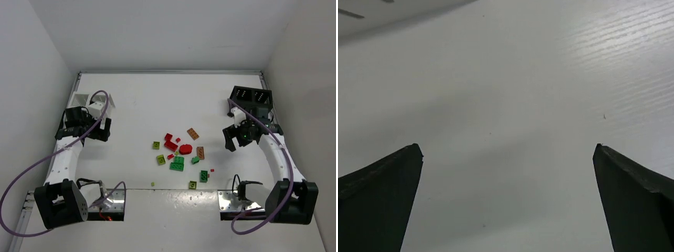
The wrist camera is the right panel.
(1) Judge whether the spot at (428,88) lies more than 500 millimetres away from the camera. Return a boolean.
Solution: False
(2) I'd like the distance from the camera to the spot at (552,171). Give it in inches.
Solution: Approx. 10.5 inches.
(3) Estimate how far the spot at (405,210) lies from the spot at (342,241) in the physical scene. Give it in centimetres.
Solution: Approx. 4.6 centimetres.
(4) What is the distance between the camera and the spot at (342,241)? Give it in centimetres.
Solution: Approx. 8.8 centimetres.
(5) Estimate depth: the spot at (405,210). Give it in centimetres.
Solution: Approx. 13.4 centimetres.
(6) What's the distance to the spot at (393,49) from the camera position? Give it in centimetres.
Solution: Approx. 26.4 centimetres.
